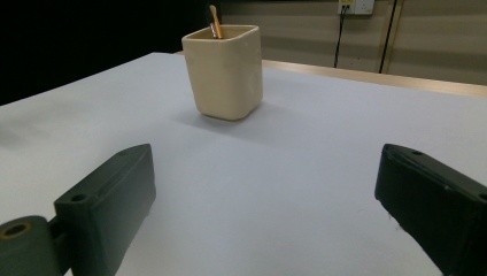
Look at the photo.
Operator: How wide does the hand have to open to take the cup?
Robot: 9.5 cm
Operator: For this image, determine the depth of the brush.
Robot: 35.0 cm
